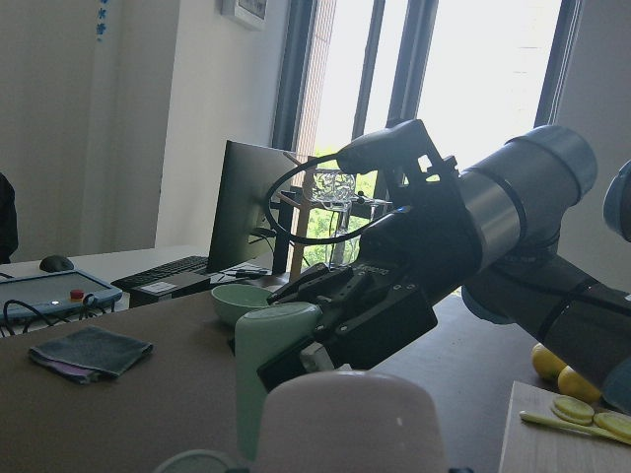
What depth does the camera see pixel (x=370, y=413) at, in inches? 4.4 in
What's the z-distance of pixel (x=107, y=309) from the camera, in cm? 112.4 cm
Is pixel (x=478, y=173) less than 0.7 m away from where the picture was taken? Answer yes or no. yes
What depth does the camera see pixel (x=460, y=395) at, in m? 0.733 m
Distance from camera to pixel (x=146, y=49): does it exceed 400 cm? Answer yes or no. no
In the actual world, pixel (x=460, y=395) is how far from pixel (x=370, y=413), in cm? 68.9 cm
